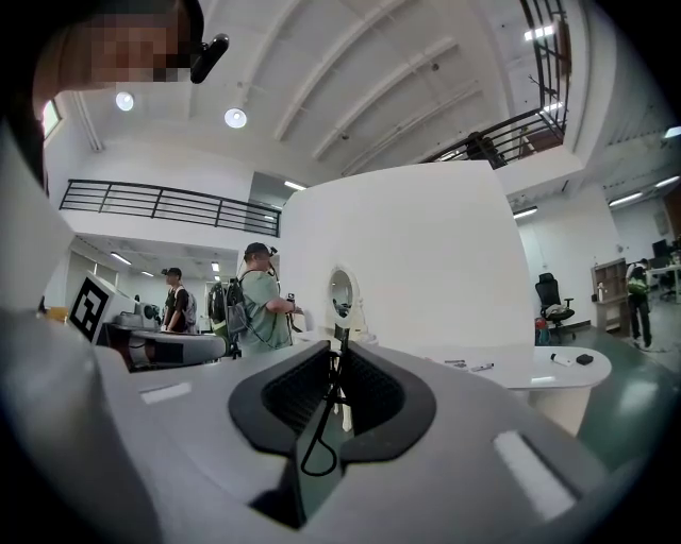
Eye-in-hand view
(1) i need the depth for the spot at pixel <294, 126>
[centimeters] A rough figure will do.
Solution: 383 centimeters
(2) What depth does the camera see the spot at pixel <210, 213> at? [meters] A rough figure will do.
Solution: 3.01 meters
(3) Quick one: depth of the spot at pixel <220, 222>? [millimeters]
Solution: 3160 millimeters
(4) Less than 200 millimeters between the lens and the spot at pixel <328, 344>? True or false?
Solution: true
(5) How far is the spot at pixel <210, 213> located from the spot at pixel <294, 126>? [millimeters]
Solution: 3499 millimeters
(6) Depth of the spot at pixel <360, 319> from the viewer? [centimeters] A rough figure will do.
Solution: 161 centimeters
